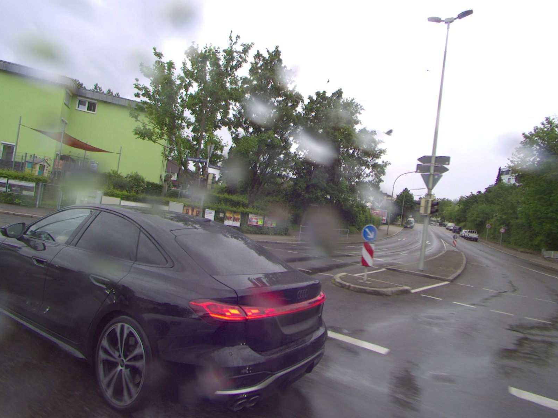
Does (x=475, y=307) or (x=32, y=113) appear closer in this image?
(x=475, y=307)

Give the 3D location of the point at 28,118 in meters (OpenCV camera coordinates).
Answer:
(-23.04, -8.00, 32.73)

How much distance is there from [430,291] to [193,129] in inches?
1077

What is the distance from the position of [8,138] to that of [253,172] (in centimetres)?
2266

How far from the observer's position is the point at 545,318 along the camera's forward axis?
26.5ft

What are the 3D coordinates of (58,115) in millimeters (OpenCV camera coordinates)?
(-20797, -8465, 33456)

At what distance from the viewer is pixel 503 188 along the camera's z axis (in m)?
70.3

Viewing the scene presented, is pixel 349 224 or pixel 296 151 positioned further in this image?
pixel 349 224

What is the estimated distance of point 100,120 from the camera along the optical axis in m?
36.9

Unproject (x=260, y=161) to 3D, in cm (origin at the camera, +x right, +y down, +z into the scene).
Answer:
(-142, -367, 2760)

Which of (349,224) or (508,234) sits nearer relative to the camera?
(349,224)

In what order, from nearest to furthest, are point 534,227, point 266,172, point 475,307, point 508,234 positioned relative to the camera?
1. point 475,307
2. point 266,172
3. point 534,227
4. point 508,234

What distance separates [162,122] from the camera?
22.6 metres

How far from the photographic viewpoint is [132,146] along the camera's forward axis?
124ft

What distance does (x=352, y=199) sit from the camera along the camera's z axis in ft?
115

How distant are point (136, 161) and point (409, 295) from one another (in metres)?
35.4

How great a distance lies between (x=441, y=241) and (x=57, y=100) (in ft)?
156

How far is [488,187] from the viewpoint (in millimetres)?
73413

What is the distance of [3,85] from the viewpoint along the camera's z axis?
32266 millimetres

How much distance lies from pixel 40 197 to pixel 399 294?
62.3 ft

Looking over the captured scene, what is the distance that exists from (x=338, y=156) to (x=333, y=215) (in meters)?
6.54

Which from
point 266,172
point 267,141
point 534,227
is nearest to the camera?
point 267,141

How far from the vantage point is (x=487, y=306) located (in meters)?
8.68
